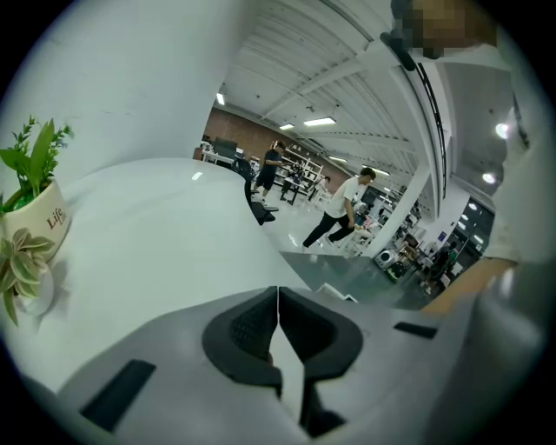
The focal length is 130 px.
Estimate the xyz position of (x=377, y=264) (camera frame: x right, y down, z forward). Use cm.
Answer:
(217.4, 90.1, 236.6)

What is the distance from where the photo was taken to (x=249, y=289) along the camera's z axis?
0.175 m

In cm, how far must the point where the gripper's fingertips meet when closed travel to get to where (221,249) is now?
14.9

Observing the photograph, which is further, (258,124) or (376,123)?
(258,124)

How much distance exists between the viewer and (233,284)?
0.171m

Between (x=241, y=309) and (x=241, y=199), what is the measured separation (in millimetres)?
408

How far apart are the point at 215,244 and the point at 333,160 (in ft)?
17.679

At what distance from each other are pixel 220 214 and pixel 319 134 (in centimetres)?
501.0

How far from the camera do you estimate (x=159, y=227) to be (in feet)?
0.607

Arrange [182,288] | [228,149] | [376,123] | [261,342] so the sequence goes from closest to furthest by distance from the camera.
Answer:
[261,342]
[182,288]
[376,123]
[228,149]

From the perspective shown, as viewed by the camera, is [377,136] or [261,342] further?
[377,136]

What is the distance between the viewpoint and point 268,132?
14.934ft

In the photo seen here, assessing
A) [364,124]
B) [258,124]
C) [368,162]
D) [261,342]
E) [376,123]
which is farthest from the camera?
[258,124]

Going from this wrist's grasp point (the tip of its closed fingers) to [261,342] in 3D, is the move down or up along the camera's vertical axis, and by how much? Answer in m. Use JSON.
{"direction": "down", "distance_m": 0.035}

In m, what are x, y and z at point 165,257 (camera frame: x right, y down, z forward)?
(-0.158, 0.049, 0.150)

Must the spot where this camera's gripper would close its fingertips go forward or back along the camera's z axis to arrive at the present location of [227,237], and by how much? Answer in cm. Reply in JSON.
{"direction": "forward", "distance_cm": 13.9}

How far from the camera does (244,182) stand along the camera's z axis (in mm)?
647

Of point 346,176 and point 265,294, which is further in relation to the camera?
point 346,176

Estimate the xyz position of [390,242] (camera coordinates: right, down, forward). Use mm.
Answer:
(2690, 450, 2527)

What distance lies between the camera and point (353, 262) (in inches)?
84.13

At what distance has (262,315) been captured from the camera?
8.2 cm

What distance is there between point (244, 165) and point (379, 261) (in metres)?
3.087

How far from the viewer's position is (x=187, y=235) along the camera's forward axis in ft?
0.667

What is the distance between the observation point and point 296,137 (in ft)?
15.259

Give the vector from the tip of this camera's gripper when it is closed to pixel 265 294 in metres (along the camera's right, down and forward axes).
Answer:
(-0.017, 0.001, -0.017)

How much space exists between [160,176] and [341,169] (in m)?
5.418

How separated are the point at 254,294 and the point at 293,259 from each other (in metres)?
1.584
